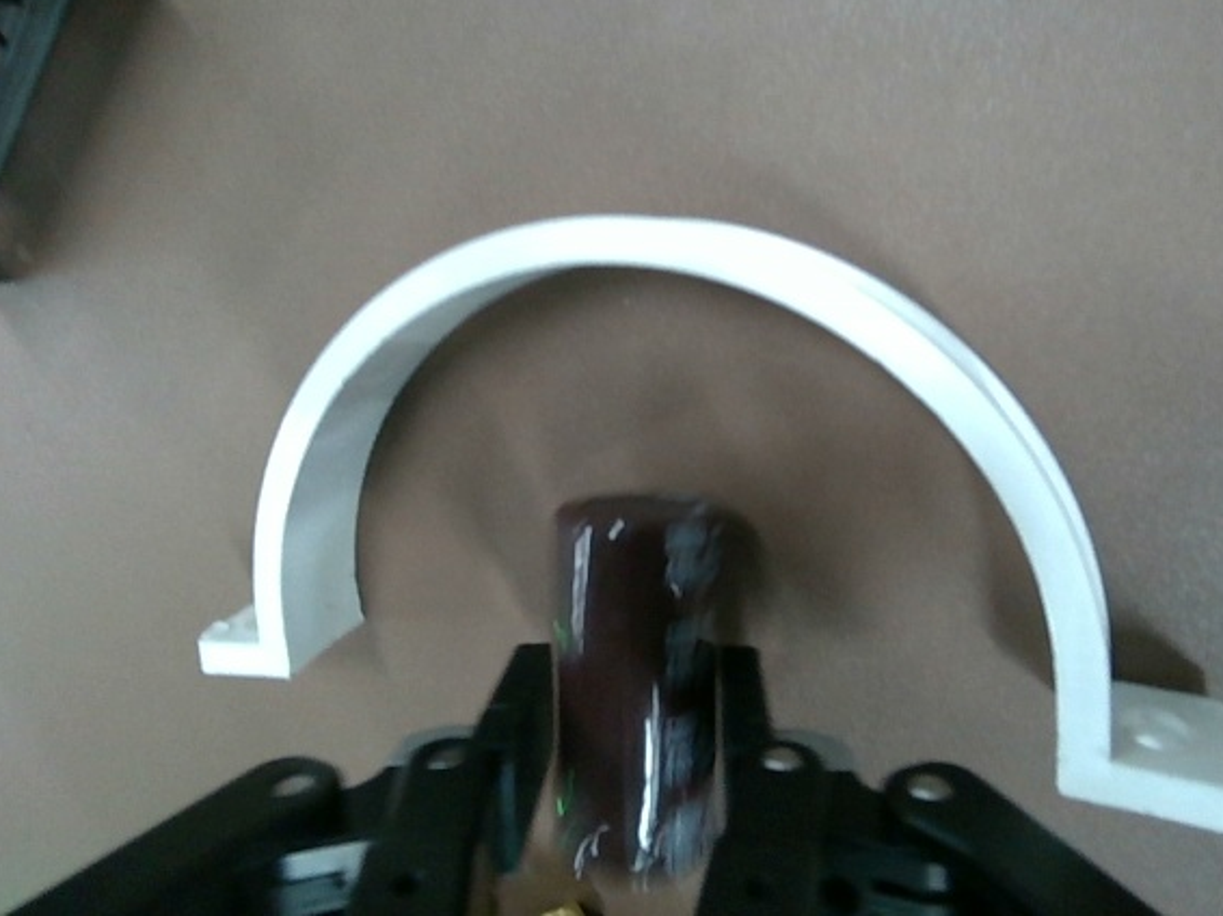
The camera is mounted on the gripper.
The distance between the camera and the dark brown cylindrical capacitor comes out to 14.2 centimeters.
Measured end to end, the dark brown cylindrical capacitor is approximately 6.3 centimeters.
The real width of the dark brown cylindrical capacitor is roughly 2.7 centimeters.
